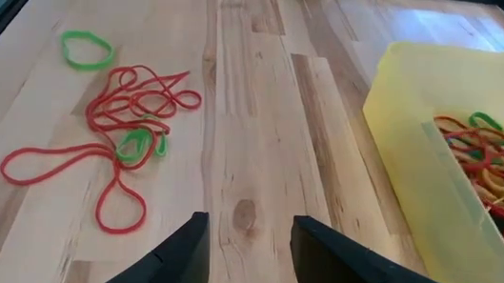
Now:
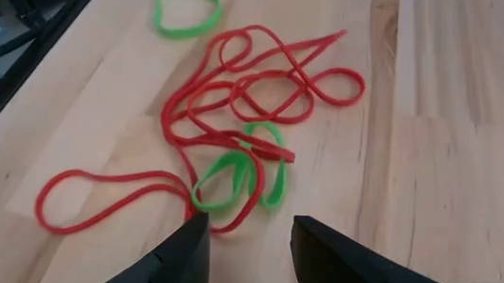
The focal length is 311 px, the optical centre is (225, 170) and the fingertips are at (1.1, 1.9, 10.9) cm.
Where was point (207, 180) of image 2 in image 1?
[122, 146]
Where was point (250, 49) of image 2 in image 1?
[136, 78]
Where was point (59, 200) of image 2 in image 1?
[18, 166]
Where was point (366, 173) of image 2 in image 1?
[204, 139]
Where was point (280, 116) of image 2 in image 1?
[159, 113]
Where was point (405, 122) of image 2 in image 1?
[221, 116]
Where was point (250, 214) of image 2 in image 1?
[149, 159]
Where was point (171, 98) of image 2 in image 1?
[89, 105]
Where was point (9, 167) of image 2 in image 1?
out of view
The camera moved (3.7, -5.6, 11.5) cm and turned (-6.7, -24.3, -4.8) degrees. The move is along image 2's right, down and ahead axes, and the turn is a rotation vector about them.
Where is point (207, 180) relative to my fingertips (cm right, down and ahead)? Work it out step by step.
In image 1: (122, 146)
Lens distortion: small
Without the rotation = (122, 146) rotated by (6.7, 24.3, 4.8) degrees = (261, 107)
Parallax in y = 107 - 180 = -73 px
Pixels from centre = 107 - 170 = -63 px
Depth = (focal length * move down - pixels from centre * move ahead) / parallax = (311 * (-5.6) - (-63) * 11.5) / (-73) = (-1741.6 - (-724.5)) / (-73) = -1017.1 / (-73) = 13.9 cm
Right of the camera = (x - centre x) * depth / focal length = (207 - 225) * 13.9 / 311 = -0.8 cm
Down from the camera = (y - centre y) * depth / focal length = (180 - 170) * 13.9 / 311 = 0.4 cm
Offset = (right, down, depth) - fingertips = (-0.8, 0.4, 13.9) - (1.1, 1.9, 10.9) = (-1.9, -1.5, 3.0) cm
Is that point where the fingertips would close? no
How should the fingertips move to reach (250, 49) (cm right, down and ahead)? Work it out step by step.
In image 1: (136, 78)
Lens distortion: small
Without the rotation = (136, 78) rotated by (6.7, 24.3, 4.8) degrees = (279, 37)
Parallax in x = 279 - 250 = 29 px
Pixels from centre = 279 - 225 = 54 px
Depth = (focal length * move right - pixels from centre * move ahead) / parallax = (311 * 3.7 - 54 * 11.5) / 29 = (1150.7 - 621) / 29 = 529.7 / 29 = 18.3 cm
Right of the camera = (x - centre x) * depth / focal length = (250 - 225) * 18.3 / 311 = 1.5 cm
Down from the camera = (y - centre y) * depth / focal length = (49 - 170) * 18.3 / 311 = -7.1 cm
Offset = (right, down, depth) - fingertips = (1.5, -7.1, 18.3) - (1.1, 1.9, 10.9) = (0.4, -9.0, 7.4) cm
Is that point where the fingertips would close? no
